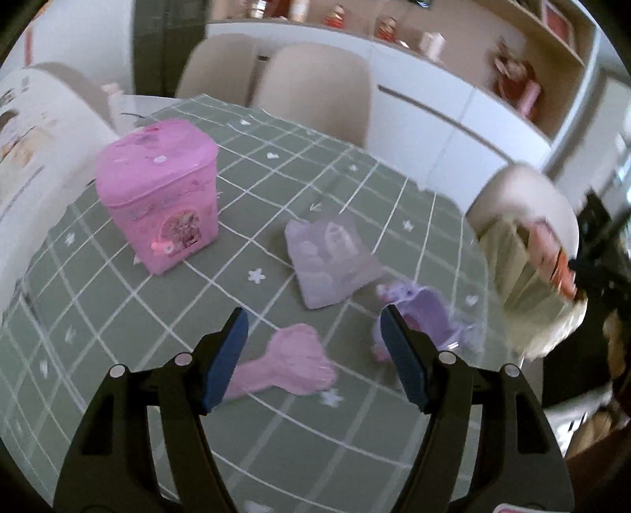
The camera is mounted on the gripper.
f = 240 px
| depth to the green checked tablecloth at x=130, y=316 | 13.8 cm |
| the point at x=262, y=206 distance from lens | 22.9 cm |
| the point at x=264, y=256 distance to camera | 19.6 cm |
